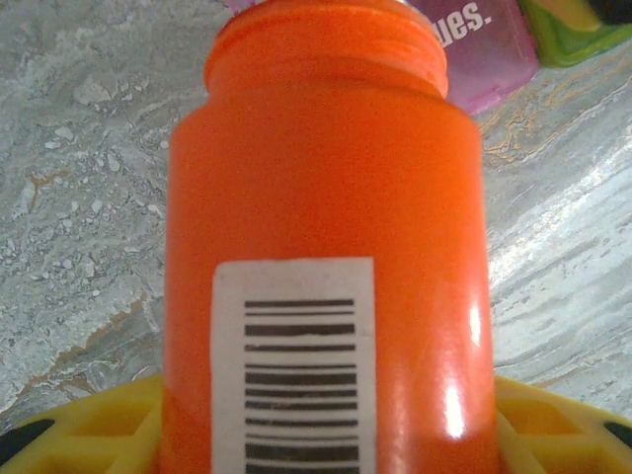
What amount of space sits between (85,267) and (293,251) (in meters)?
0.110

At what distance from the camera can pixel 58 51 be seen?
0.113 m

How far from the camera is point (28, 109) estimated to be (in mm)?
118

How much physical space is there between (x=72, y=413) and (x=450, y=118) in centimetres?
8.0

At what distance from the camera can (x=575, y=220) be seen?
4.74 inches

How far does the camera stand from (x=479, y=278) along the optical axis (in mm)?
62

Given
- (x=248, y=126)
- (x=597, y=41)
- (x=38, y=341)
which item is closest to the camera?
(x=248, y=126)

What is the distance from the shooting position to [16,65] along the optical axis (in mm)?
115

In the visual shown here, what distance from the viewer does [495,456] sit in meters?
0.061

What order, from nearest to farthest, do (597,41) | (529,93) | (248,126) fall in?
(248,126)
(597,41)
(529,93)

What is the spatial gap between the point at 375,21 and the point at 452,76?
1.47 inches

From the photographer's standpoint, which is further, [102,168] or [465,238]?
[102,168]

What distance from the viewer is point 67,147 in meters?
0.121

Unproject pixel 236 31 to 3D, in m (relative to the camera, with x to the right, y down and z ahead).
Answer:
(-0.014, -0.034, 0.063)

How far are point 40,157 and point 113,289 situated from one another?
0.048 m

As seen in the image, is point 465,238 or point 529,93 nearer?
point 465,238

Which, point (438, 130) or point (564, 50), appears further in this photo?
point (564, 50)

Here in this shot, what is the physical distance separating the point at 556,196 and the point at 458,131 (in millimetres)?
75

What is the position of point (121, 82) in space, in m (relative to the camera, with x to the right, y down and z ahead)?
(-0.060, -0.046, 0.115)

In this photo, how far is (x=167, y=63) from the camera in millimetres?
113

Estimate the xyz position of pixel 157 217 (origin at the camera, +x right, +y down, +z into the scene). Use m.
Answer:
(-0.053, -0.006, 0.126)

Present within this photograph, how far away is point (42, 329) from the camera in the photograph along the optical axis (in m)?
0.140
